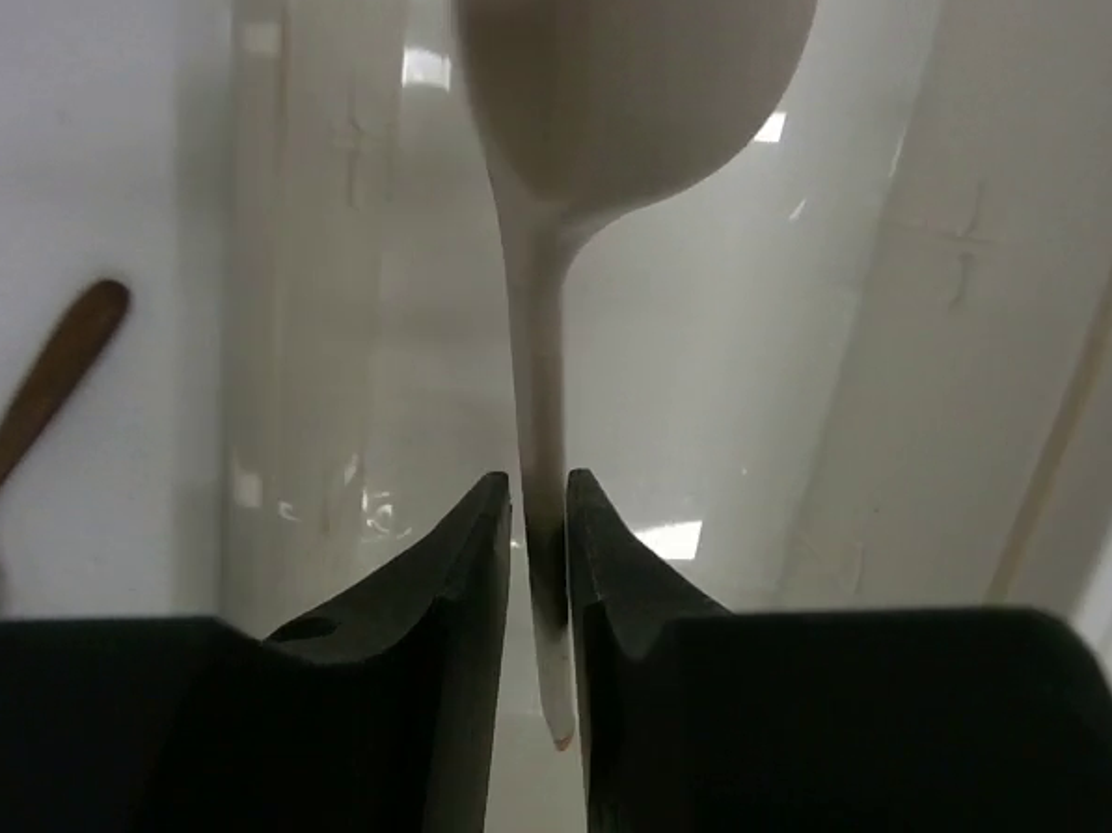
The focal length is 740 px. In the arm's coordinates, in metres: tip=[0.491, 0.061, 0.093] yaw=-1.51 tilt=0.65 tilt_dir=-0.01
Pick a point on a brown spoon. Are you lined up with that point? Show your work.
Brown spoon: pixel (90, 321)
Going straight down, the gripper lands at: (535, 419)
Gap right in the image: about -0.109 m
Gap up in the image: about 0.030 m
Image right, in the arm's axes = (cos(yaw), sin(yaw)) = (cos(-1.51), sin(-1.51)) = (0.061, -0.998)
Image up, in the arm's axes = (-sin(yaw), cos(yaw)) = (0.998, 0.061)
Move = gap right * image right + gap up * image up = -0.109 * (0.061, -0.998) + 0.030 * (0.998, 0.061) = (0.023, 0.111) m
Target = tip + move = (0.491, 0.061) + (0.023, 0.111) = (0.514, 0.172) m
Distance to move = sqrt(0.023^2 + 0.111^2) = 0.113 m
Lined up (within 0.02 m)? 0.113 >= 0.02, so no
